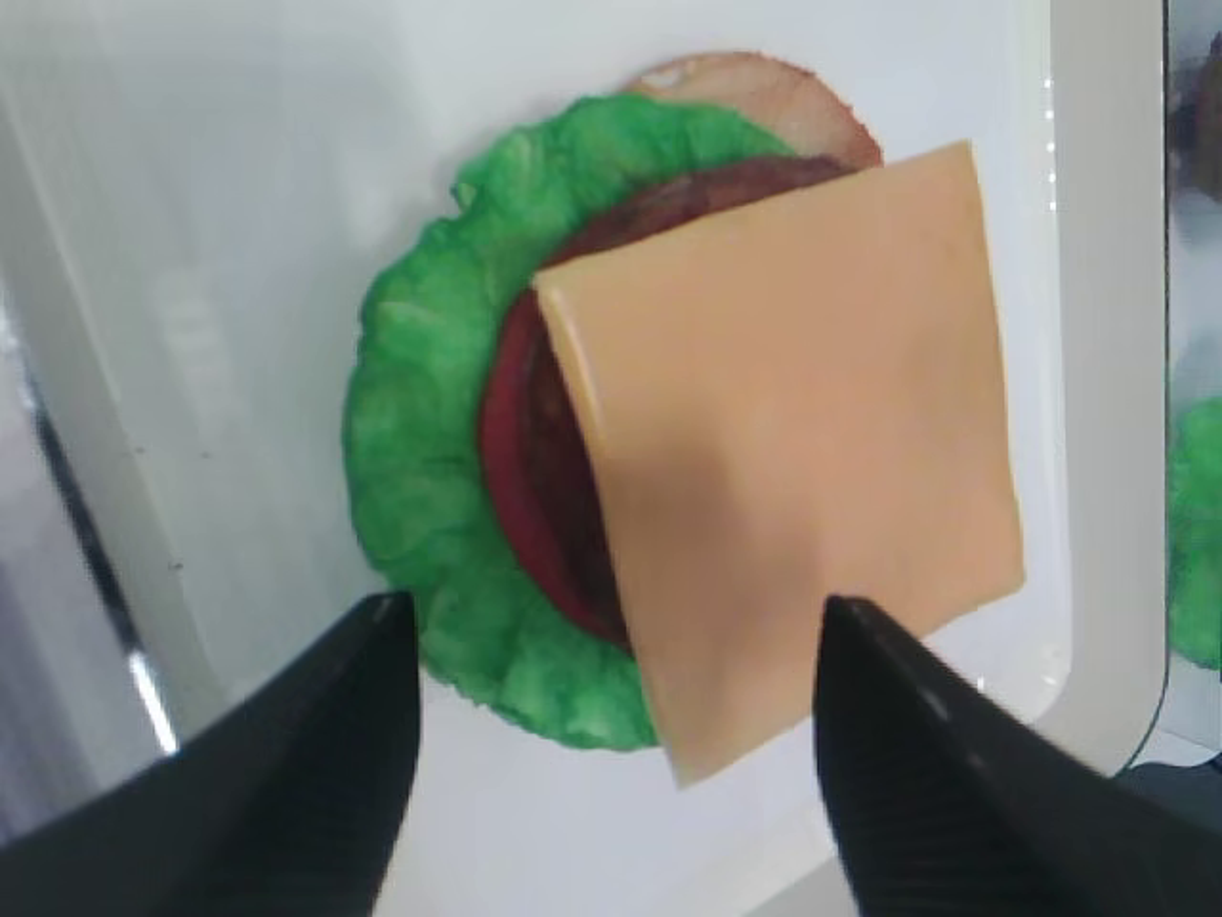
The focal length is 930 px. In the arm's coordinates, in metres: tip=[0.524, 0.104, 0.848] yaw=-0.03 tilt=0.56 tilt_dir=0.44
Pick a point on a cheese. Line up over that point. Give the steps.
Cheese: at (783, 440)
Where the gripper would land: (490, 549)
Error right in the image ≈ 0.040 m
Error up in the image ≈ 0.020 m
Image right, in the arm's axes = (cos(yaw), sin(yaw)) = (cos(-0.03), sin(-0.03)) = (1.000, -0.030)
Image up, in the arm's axes = (-sin(yaw), cos(yaw)) = (0.030, 1.000)
Move = error right × image right + error up × image up = 0.040 × (1.000, -0.030) + 0.020 × (0.030, 1.000) = (0.041, 0.019) m
New position = tip + move = (0.524, 0.104) + (0.041, 0.019) = (0.565, 0.123) m
Length of the move = √(0.041² + 0.019²) = 0.045 m
Lined up before the move (within 0.02 m)? 0.045 ≥ 0.02, so no
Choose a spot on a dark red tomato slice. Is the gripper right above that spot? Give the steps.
Dark red tomato slice: at (512, 440)
Where the gripper would land: (490, 549)
Error right in the image ≈ 0.001 m
Error up in the image ≈ 0.020 m
Image right, in the arm's axes = (cos(yaw), sin(yaw)) = (cos(-0.03), sin(-0.03)) = (1.000, -0.030)
Image up, in the arm's axes = (-sin(yaw), cos(yaw)) = (0.030, 1.000)
Move = error right × image right + error up × image up = 0.001 × (1.000, -0.030) + 0.020 × (0.030, 1.000) = (0.002, 0.020) m
New position = tip + move = (0.524, 0.104) + (0.002, 0.020) = (0.526, 0.124) m
Length of the move = √(0.002² + 0.020²) = 0.02010 m
Lined up (within 0.02 m)? 0.02010 ≥ 0.02, so no
